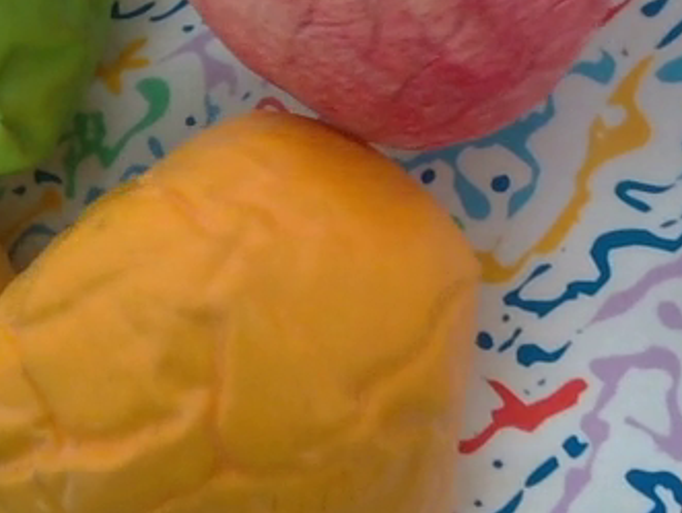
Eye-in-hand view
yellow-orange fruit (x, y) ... (225,404)
